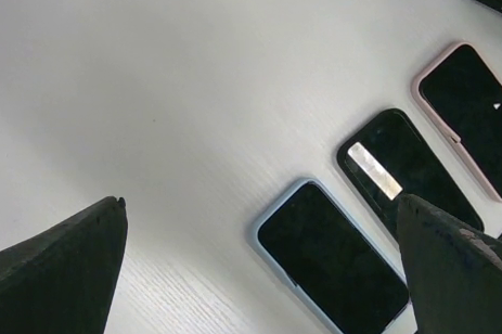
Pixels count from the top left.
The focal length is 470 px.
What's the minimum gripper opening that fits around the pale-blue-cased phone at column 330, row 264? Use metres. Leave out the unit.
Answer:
0.075
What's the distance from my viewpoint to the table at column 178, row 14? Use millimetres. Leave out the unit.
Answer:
380
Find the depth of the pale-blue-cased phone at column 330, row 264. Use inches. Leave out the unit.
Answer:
15.6
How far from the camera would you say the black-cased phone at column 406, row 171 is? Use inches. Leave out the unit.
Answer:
16.3
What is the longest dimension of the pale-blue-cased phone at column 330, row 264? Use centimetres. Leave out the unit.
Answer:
14.9
